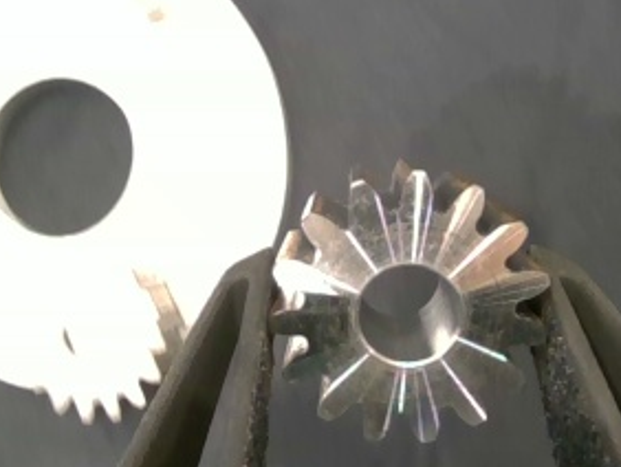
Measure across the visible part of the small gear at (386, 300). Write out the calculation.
Real span ~ 3.8 cm
Endpoints: (276, 266), (522, 343)
Span in the image = sqrt((522 - 276)**2 + (343 - 266)**2) = 258 px
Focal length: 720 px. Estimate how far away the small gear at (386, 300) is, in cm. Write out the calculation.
Distance from the camera = focal length * real span / span in the image = 720 * 3.8 / 258 = 10.6 cm
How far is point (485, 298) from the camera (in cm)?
10.4
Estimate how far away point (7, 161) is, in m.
0.22
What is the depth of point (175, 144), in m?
0.21
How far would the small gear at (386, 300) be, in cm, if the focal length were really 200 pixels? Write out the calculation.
Distance from the camera = focal length * real span / span in the image = 200 * 3.8 / 258 = 2.9 cm
